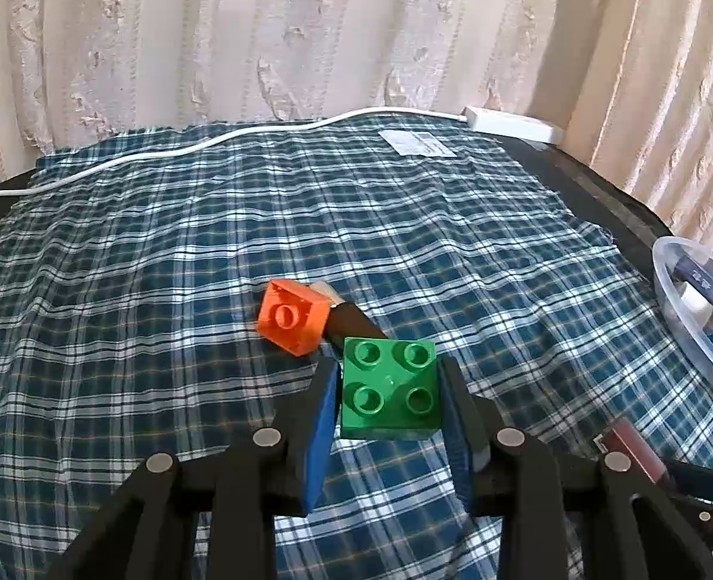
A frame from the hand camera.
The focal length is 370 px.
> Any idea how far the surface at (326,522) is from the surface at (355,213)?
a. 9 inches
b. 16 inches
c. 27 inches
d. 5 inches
a
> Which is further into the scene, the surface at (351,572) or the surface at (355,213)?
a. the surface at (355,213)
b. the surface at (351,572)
a
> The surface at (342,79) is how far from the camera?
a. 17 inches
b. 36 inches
a
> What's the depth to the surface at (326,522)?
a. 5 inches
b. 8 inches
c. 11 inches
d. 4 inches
a
